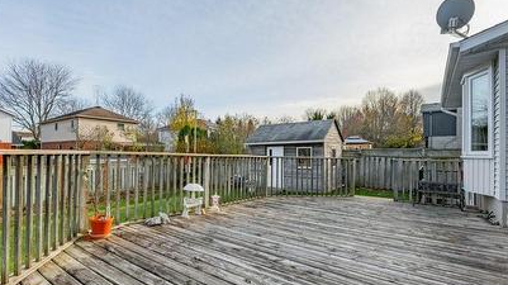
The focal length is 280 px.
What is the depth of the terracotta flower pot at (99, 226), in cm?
326.2
